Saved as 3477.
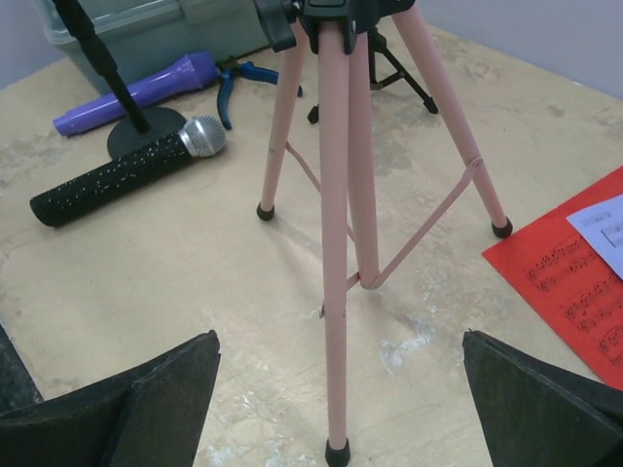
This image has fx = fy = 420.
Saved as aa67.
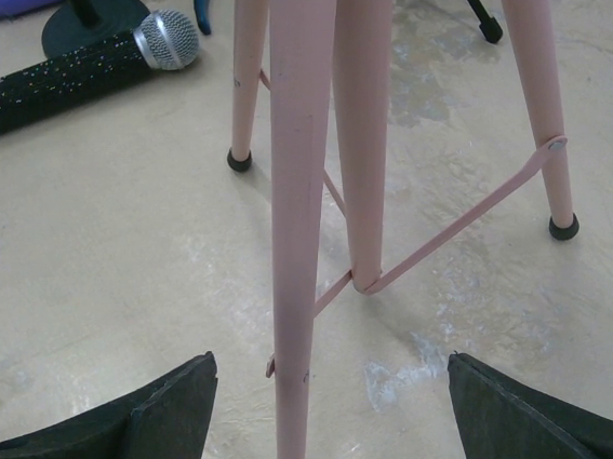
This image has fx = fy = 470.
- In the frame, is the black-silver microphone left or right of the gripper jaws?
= left
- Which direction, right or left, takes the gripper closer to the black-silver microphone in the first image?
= left
